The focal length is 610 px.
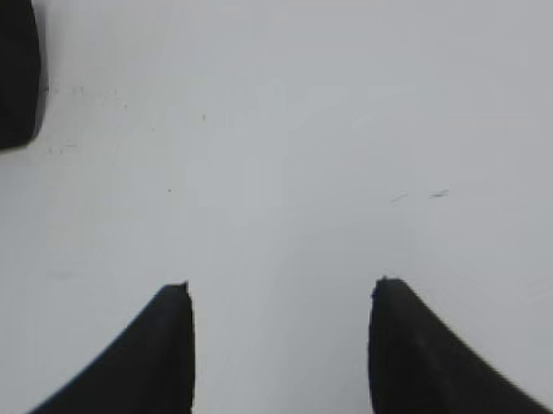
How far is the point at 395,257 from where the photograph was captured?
0.365 meters

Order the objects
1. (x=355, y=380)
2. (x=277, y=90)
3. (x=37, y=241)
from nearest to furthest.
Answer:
(x=355, y=380) < (x=37, y=241) < (x=277, y=90)

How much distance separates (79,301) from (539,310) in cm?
26.0

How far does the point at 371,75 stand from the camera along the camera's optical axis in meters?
0.440

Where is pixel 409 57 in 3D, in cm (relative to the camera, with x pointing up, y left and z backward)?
(11.0, -9.7, -44.8)

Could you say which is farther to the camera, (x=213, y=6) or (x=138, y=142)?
(x=213, y=6)

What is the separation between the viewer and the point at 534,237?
369 mm

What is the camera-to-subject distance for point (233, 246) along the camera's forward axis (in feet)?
1.220

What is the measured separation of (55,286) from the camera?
362mm

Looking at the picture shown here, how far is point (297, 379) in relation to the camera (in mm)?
330

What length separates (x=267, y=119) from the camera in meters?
0.422

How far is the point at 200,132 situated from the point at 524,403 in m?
0.357

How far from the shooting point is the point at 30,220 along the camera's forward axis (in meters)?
0.385

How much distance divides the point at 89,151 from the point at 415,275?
22.4 cm

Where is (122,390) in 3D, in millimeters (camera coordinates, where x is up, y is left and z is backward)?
(-24, 20, -81)

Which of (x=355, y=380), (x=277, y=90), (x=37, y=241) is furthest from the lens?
(x=277, y=90)

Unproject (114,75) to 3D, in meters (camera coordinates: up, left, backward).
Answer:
(0.094, 0.115, -0.445)

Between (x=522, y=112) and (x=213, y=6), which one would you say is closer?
(x=522, y=112)

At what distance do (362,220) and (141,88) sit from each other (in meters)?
0.185

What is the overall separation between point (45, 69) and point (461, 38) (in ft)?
1.001

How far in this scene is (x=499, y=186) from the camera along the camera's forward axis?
15.31 inches

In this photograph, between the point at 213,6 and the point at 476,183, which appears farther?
the point at 213,6
